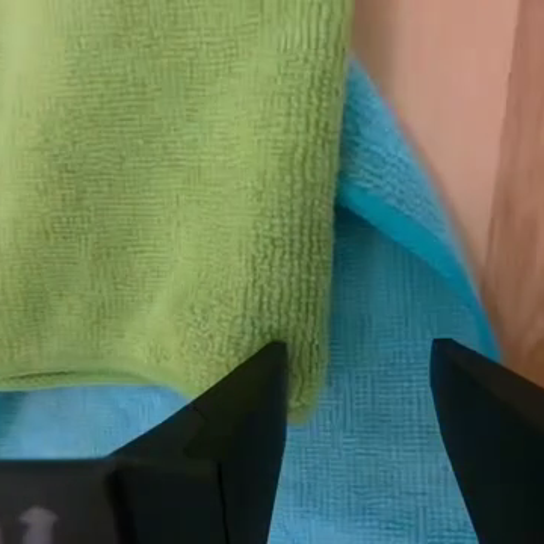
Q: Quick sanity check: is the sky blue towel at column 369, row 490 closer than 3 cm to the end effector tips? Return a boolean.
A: False
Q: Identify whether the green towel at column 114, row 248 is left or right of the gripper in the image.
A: Left.
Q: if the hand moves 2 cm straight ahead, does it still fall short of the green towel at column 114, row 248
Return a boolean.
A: True
